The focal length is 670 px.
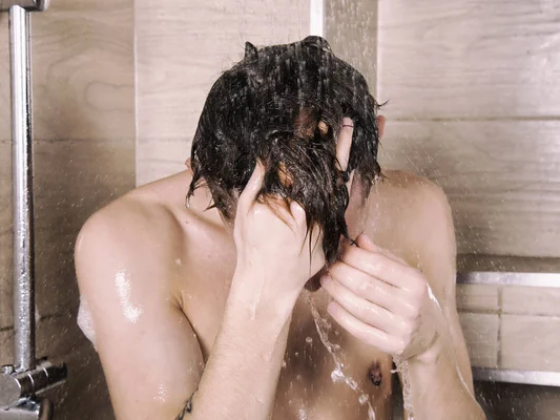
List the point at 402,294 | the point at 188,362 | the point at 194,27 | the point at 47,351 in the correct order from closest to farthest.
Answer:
the point at 402,294, the point at 188,362, the point at 47,351, the point at 194,27

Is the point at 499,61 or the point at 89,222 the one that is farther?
the point at 499,61

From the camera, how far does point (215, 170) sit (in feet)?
3.12

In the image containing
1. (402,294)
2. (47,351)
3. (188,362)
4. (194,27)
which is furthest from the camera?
(194,27)

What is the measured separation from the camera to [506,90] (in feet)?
5.47

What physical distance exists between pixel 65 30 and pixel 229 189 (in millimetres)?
634

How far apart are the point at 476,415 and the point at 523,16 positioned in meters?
1.03

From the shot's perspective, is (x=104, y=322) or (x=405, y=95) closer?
(x=104, y=322)

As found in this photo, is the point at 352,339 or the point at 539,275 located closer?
the point at 352,339

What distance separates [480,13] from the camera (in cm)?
167

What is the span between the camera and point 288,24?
58.2 inches

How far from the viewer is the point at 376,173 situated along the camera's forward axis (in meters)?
1.03

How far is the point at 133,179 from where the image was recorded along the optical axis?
167cm

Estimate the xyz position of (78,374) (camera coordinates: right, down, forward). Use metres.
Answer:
(-0.44, 0.36, 1.45)

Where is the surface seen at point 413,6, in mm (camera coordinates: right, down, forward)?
(342, -521, 1712)

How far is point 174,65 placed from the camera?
161 cm

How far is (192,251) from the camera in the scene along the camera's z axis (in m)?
1.16

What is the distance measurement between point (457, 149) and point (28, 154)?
3.46 ft

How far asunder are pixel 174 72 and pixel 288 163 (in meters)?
0.87

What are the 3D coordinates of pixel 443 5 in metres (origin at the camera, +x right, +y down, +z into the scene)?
(0.42, -0.52, 1.69)

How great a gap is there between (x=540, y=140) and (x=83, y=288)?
1.16 metres

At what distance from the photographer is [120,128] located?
1.59m

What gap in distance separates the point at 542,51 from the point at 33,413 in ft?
4.54
